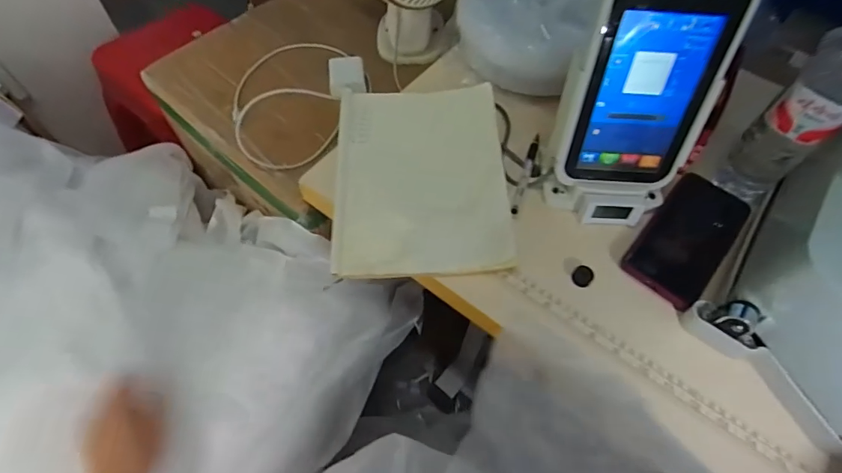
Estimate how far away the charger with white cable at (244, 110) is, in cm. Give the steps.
Edges: (292, 44), (292, 169)
Physical size parallel to the image plane ~ 18.7 cm
Size in pixels = 169 - 44 = 125 px
Focal length ~ 450 px
Distance from the camera = focal length * physical size / size in pixels = 450 * 18.7 / 125 = 67.3 cm
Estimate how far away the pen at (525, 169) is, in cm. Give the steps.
Edges: (539, 134), (513, 214)
Physical size parallel to the image plane ~ 9.8 cm
Size in pixels = sqrt((539 - 513)**2 + (214 - 134)**2) = 84 px
Distance from the camera = focal length * physical size / size in pixels = 450 * 9.8 / 84 = 52.5 cm
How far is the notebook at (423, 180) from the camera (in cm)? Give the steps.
Edges: (426, 92), (426, 274)
Physical size parallel to the image plane ~ 20.8 cm
Size in pixels = 274 - 92 = 182 px
Distance from the camera = focal length * physical size / size in pixels = 450 * 20.8 / 182 = 51.4 cm
